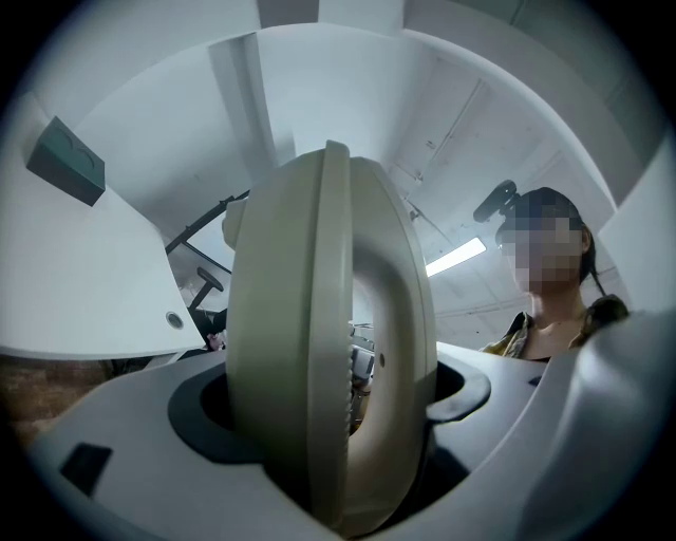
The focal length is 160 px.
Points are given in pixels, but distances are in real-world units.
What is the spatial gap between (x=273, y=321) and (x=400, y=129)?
2.107 m

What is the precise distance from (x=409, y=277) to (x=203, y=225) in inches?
33.58

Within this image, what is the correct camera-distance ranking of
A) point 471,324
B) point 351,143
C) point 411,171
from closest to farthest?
point 351,143 → point 411,171 → point 471,324

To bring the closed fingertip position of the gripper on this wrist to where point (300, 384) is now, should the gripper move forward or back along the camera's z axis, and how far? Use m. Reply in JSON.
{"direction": "back", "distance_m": 0.057}

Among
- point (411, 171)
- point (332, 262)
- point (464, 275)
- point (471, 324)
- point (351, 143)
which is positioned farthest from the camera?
point (471, 324)

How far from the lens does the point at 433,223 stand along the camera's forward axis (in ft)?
6.851

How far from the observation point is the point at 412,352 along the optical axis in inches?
2.50

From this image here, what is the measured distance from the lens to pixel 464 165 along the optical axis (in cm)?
127.7

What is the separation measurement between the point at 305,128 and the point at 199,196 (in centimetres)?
73.2

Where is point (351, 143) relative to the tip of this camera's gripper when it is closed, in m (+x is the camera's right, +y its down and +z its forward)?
(0.106, -1.063, 0.992)

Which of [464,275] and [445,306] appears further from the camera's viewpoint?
[445,306]

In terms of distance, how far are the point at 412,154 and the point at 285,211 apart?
221.5 cm

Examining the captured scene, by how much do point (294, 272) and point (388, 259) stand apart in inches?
1.69

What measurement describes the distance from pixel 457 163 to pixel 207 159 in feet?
7.207

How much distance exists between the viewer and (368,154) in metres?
1.384

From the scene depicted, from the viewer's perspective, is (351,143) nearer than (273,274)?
No

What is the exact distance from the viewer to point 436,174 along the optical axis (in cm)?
159.5

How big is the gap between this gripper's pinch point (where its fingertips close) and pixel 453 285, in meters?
3.329

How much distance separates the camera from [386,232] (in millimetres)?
74

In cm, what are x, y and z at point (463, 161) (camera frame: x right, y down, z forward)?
(134.9, -114.1, 125.6)

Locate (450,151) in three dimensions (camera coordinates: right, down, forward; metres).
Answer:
(1.226, -1.257, 1.286)

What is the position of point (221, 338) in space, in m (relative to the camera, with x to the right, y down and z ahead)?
(-0.719, 0.443, 0.817)

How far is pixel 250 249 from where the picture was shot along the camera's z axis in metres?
0.067

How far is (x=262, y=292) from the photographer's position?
0.063m

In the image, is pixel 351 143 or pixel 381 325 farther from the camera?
pixel 351 143

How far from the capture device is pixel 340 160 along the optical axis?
0.076 meters

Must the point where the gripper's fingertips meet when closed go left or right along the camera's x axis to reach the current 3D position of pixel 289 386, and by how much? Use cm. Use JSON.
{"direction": "left", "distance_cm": 2.7}
